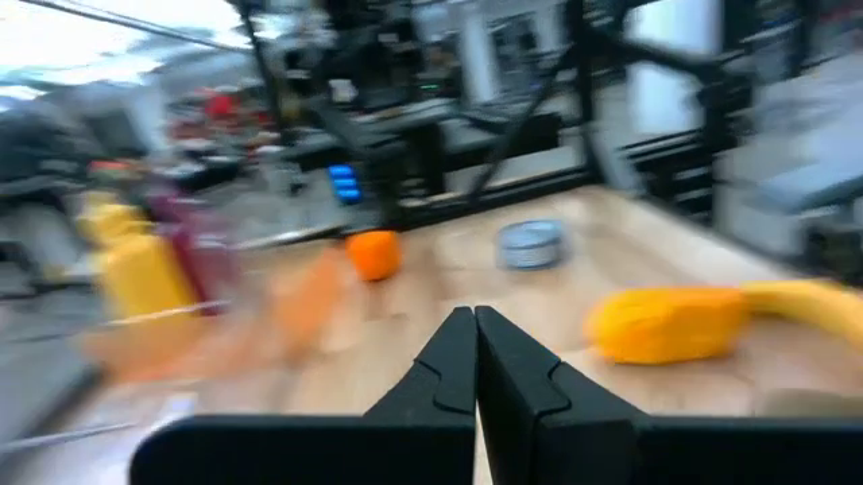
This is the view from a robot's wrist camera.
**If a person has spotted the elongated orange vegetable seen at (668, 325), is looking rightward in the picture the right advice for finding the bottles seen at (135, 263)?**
no

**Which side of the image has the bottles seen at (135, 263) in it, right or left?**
left

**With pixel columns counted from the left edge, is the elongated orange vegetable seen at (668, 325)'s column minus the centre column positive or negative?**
positive

